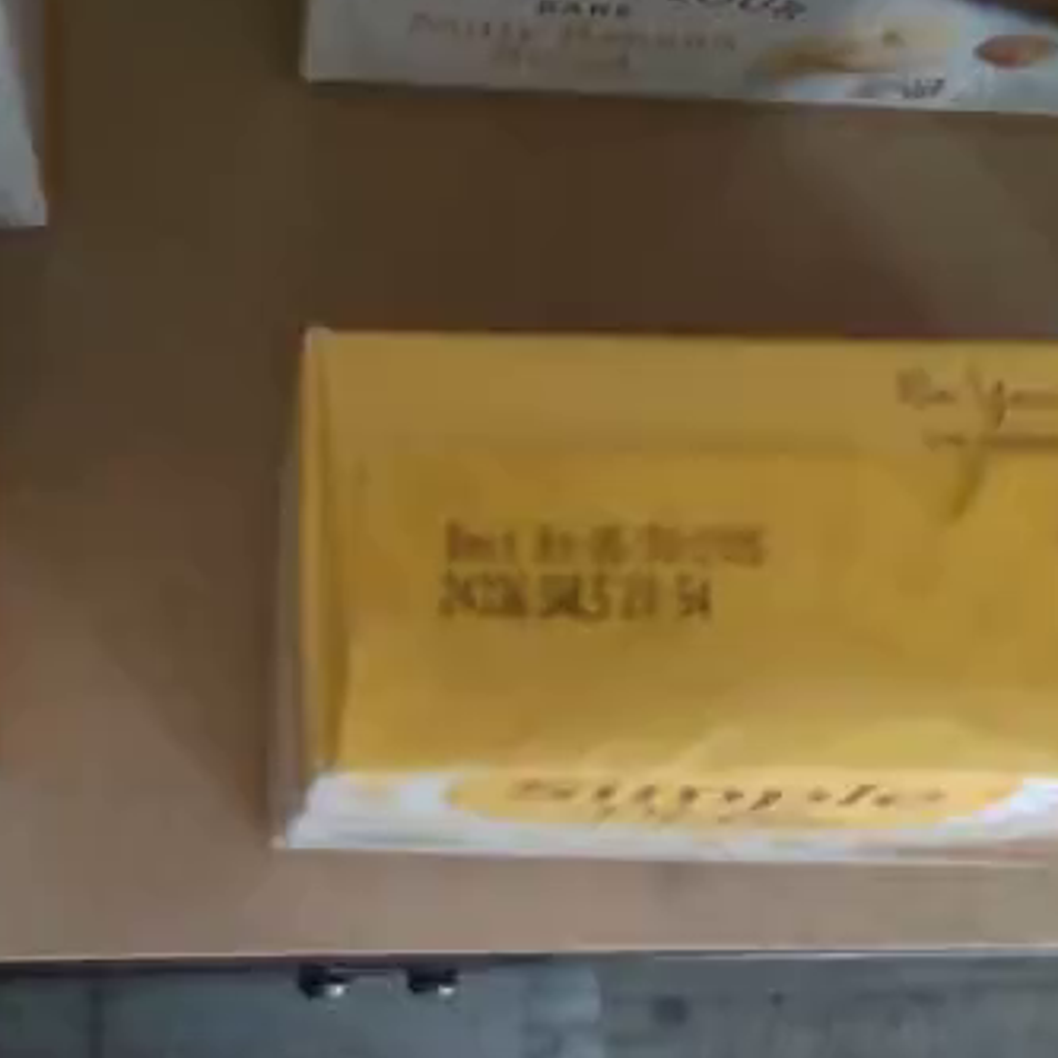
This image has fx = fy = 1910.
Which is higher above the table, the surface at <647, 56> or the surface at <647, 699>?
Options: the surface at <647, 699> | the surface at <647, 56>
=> the surface at <647, 699>
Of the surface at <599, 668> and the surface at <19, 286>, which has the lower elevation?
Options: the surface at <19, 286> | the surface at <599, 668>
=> the surface at <19, 286>
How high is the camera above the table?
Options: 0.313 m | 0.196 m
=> 0.313 m
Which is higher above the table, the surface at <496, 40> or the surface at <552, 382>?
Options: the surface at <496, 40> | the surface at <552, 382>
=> the surface at <552, 382>
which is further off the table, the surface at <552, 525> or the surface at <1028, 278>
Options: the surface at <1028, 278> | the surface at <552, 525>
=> the surface at <552, 525>
